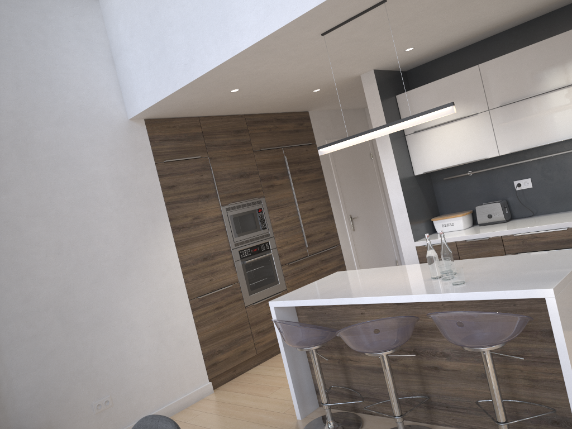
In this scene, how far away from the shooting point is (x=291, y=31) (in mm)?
3034

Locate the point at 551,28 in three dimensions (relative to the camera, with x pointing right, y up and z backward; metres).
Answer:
(2.19, 1.53, -4.08)

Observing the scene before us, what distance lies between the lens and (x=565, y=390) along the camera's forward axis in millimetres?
2393

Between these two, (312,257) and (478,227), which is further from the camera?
(312,257)

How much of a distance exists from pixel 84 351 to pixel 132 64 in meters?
2.29

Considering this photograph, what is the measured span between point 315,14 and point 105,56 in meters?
2.17

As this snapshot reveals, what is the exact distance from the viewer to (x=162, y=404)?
13.3 feet

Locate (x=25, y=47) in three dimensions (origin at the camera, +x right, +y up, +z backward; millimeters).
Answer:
(-1960, 1261, -3734)

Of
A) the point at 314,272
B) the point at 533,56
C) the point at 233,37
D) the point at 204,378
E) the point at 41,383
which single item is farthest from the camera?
the point at 314,272

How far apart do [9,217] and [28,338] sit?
2.82 ft

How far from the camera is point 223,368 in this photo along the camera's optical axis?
4536 mm

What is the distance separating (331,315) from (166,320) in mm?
1595

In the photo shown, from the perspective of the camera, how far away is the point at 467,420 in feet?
9.12

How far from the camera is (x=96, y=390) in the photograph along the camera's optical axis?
146 inches

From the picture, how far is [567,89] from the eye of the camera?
12.5ft

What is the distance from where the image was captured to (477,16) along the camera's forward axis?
3.68m

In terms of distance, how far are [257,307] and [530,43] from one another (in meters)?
3.43

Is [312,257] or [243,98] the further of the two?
[312,257]

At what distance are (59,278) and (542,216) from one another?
3.98 meters

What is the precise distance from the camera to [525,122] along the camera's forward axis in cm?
404

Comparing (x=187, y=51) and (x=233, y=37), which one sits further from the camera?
(x=187, y=51)

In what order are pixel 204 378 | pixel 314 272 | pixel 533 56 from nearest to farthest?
pixel 533 56, pixel 204 378, pixel 314 272

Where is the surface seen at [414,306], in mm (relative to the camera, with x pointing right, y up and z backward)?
(749, -534, -2880)
